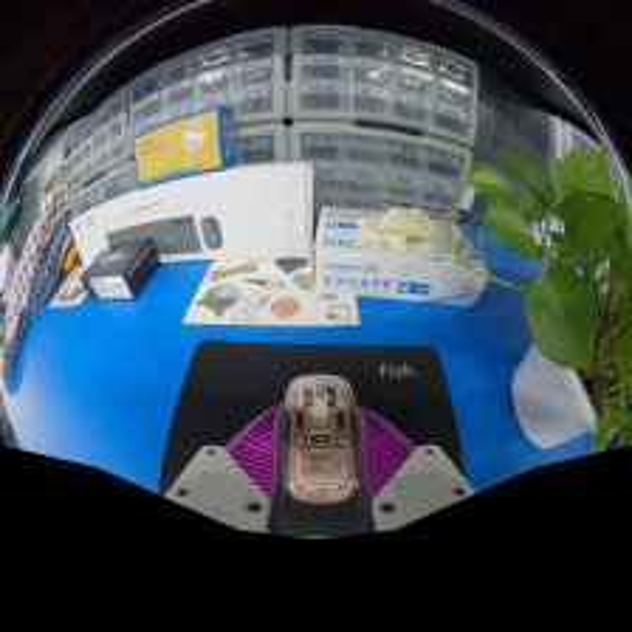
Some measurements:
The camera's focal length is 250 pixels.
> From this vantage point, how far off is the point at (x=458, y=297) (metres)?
Approximately 0.29 m.
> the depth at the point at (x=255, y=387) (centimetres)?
Approximately 22 cm.
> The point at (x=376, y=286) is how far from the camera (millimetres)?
Approximately 288 mm.
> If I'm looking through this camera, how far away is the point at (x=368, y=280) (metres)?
Approximately 0.28 m.
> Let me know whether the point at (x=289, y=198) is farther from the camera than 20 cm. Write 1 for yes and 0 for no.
1
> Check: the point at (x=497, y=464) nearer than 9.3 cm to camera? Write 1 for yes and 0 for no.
0
